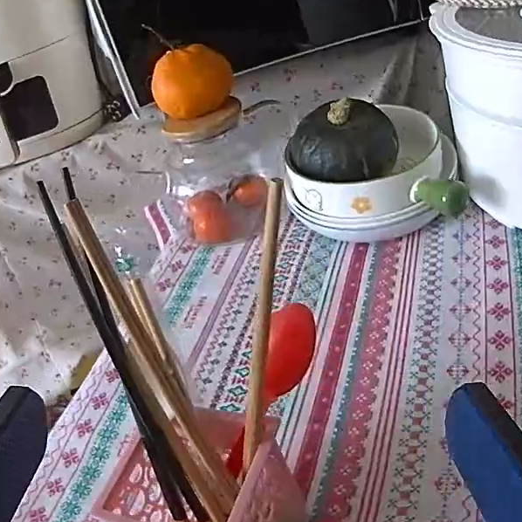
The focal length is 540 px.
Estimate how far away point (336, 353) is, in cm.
40.3
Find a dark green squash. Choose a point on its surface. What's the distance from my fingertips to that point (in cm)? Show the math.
Where the fingertips would meet: at (253, 391), depth ≈ 12.9 cm
Dark green squash: at (344, 139), depth ≈ 46.4 cm
Ahead = object depth - fingertip depth = 46.4 - 12.9 = 33.5 cm
Right of the fingertips ≈ 8.3 cm
Down from the fingertips ≈ -12.8 cm
Straight-line distance = √(ahead² + right² + down²) = √(33.5² + 8.3² + (-12.8)²) = 36.8 cm
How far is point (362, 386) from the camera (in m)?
0.373
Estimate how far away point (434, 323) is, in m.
0.398
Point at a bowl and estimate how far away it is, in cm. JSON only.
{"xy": [349, 202], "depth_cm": 45.5}
